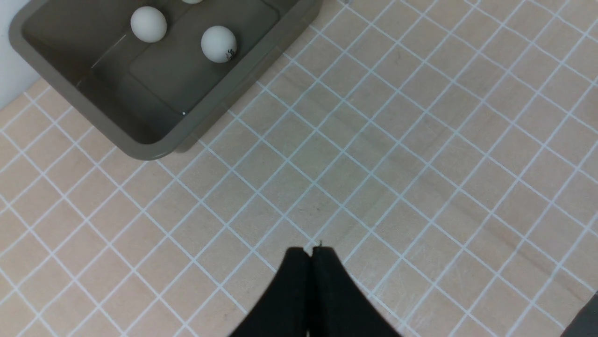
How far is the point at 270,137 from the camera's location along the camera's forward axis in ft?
1.543

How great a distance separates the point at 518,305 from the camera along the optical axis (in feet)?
1.328

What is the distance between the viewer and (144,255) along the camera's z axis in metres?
0.440

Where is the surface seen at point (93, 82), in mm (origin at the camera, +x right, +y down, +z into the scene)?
(-243, -107, 496)

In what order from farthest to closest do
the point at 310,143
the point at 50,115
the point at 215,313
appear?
the point at 50,115 > the point at 310,143 > the point at 215,313

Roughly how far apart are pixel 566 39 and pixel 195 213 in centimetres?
46.1

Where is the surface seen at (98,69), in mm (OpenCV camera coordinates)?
(-242, -125, 507)

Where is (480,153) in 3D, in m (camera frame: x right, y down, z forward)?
(0.190, -0.021, 0.450)

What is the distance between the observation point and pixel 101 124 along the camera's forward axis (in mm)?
387

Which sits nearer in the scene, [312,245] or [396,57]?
[312,245]

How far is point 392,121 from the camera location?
467 millimetres

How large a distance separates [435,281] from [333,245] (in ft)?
0.345

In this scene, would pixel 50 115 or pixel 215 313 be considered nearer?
pixel 215 313

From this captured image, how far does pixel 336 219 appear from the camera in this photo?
0.439m

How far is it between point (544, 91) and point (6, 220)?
0.605m

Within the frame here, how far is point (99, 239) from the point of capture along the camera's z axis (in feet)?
1.469

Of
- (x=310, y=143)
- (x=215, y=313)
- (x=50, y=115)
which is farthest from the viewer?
(x=50, y=115)

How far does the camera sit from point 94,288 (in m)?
0.433

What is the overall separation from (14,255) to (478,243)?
48.1 centimetres

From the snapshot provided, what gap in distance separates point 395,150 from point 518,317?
199mm

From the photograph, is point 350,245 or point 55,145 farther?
point 55,145

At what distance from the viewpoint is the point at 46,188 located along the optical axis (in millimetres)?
469

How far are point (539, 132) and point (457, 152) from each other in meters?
0.091
